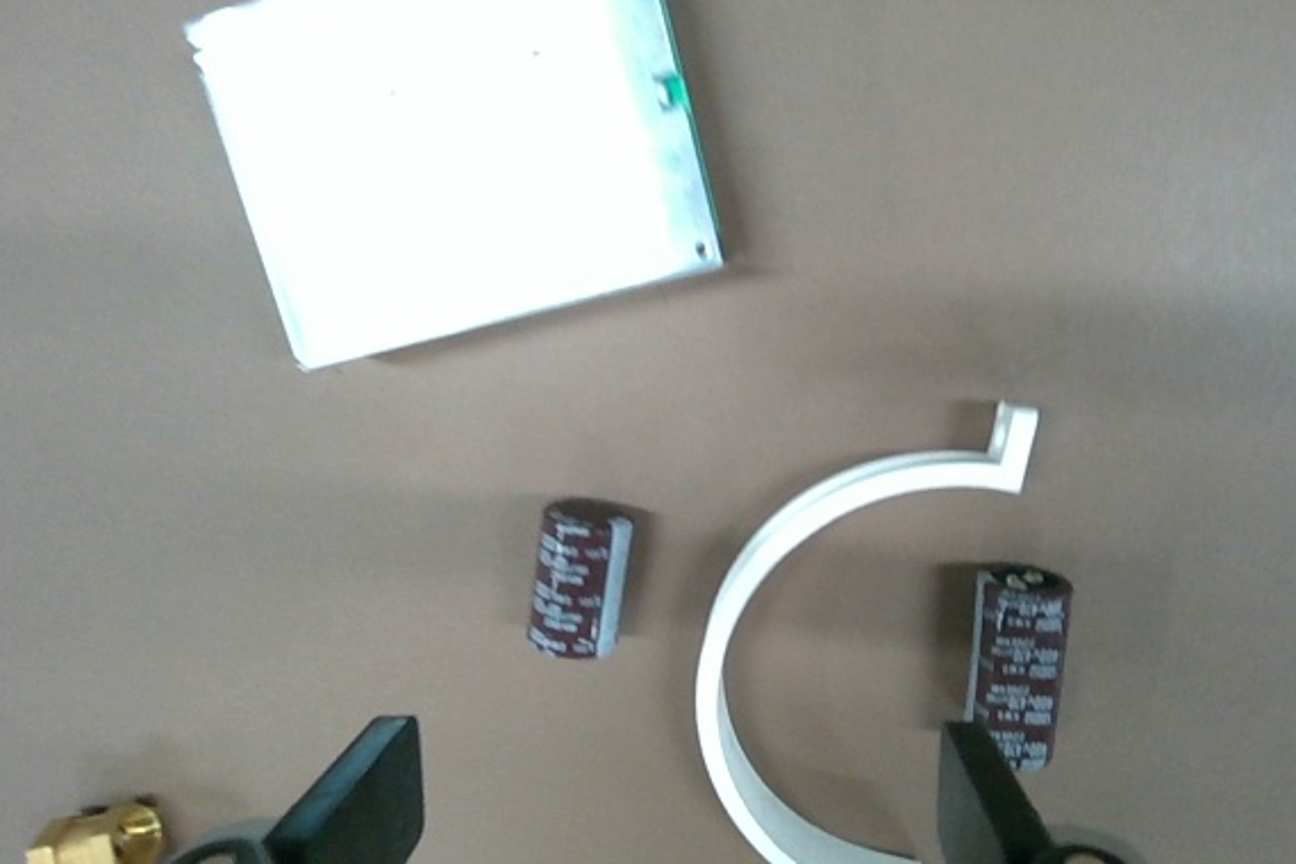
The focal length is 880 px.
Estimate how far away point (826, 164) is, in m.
0.276
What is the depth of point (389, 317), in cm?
25.4
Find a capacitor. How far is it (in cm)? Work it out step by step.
Pixel: (583, 549)
Endpoints: (538, 573), (624, 585)
Size in pixels = sqrt((624 - 538)^2 + (585 - 573)^2) = 87 px
Physical size ≈ 2.7 cm
Distance from the camera = focal length * physical size / size in pixels = 880 * 2.7 / 87 = 27.3 cm
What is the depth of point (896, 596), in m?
0.304
